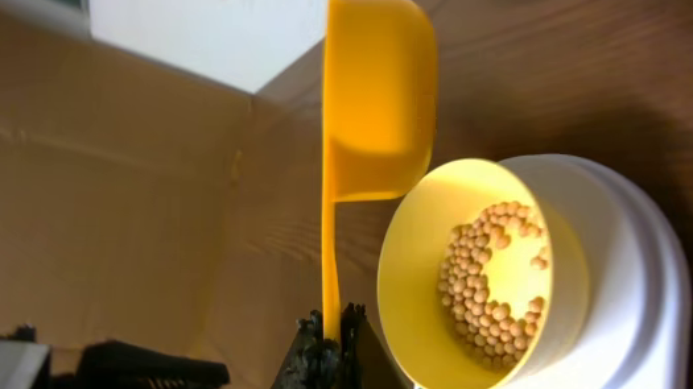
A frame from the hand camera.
deeper object, the spot at (120, 293) vs the bowl at (485, 281) = the spot at (120, 293)
distance to the spot at (107, 107) minus distance to the spot at (621, 344) = 647mm
deeper object, the spot at (663, 164) vs the spot at (432, 293) = the spot at (432, 293)
viewer distance to the spot at (73, 83) = 808mm
the spot at (61, 115) z distance from camera = 794mm
distance between the spot at (107, 107) and the spot at (73, 83) = 74mm
